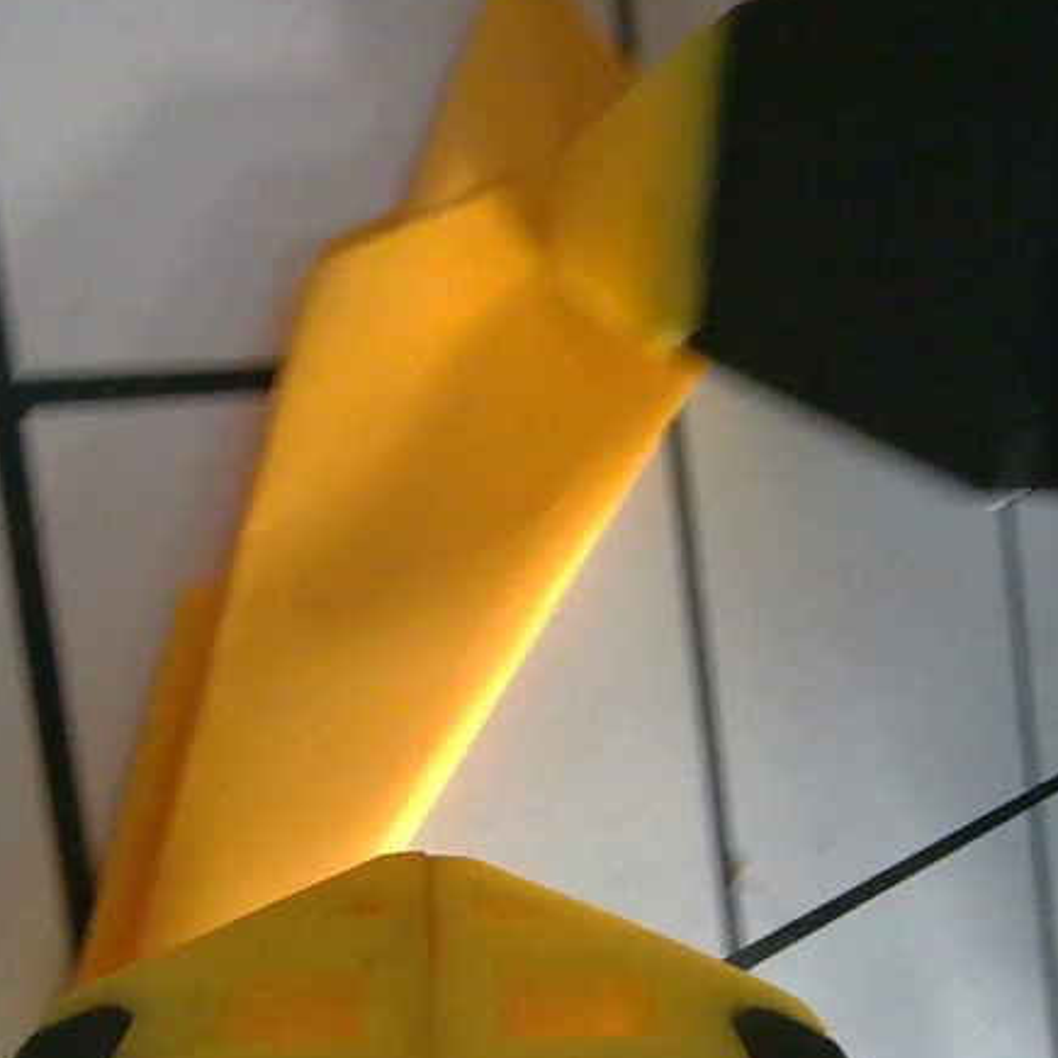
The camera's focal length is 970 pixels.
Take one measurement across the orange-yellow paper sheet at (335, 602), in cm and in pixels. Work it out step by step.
Actual size ≈ 11.6 cm
Opposite edges: (115, 965), (664, 64)
Size in pixels = sqrt((664 - 115)^2 + (965 - 64)^2) = 1055 px
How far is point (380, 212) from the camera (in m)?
0.126
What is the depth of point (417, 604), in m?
0.126
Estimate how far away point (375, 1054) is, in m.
0.059
